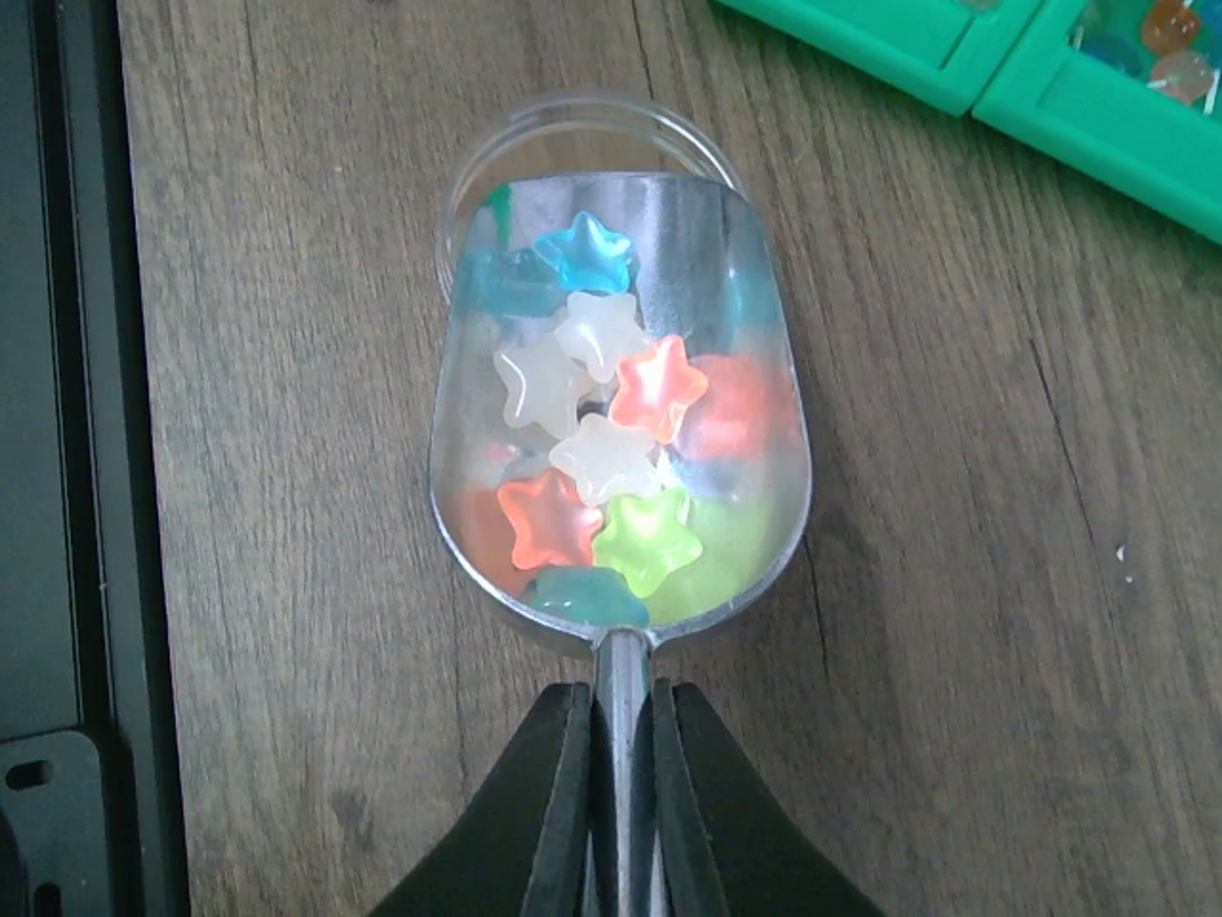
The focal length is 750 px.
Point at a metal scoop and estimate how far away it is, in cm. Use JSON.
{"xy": [736, 457], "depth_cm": 11.4}
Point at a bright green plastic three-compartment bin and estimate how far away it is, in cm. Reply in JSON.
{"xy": [1104, 85], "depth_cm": 23.8}
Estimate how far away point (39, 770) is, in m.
0.20
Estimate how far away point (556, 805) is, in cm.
6.3
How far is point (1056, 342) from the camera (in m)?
0.27
